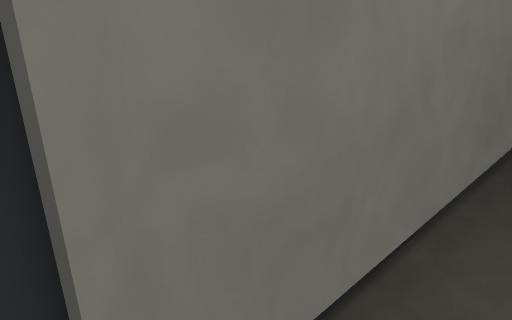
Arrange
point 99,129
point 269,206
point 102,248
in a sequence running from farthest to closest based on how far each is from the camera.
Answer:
point 269,206 → point 102,248 → point 99,129

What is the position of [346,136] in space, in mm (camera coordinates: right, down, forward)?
(246, -64, 1180)

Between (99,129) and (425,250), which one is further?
(425,250)

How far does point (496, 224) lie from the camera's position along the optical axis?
2.136 meters

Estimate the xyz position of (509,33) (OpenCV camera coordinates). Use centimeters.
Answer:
(119.1, -59.4, 204.1)

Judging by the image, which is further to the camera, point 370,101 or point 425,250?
point 425,250

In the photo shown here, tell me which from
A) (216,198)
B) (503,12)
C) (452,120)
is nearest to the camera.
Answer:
(216,198)

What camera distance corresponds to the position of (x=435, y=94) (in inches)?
61.45

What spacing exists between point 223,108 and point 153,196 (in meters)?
0.213

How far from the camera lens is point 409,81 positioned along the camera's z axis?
138.5cm

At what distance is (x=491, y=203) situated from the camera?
2.347 metres

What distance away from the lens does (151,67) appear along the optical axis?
69.8 centimetres

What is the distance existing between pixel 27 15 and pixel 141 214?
35.1cm

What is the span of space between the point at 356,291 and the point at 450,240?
61.8cm

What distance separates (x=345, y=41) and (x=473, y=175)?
139.0 cm

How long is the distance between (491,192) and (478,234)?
53.4 cm

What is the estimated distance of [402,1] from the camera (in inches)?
48.83

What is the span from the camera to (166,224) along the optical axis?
0.791 m

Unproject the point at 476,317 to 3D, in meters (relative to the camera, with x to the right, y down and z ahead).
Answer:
(0.780, 0.557, 1.537)

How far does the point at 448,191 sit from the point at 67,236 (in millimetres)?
1679

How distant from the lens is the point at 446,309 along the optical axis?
5.186 ft

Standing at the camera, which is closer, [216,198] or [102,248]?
[102,248]

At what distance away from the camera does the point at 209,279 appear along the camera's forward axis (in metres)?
0.907
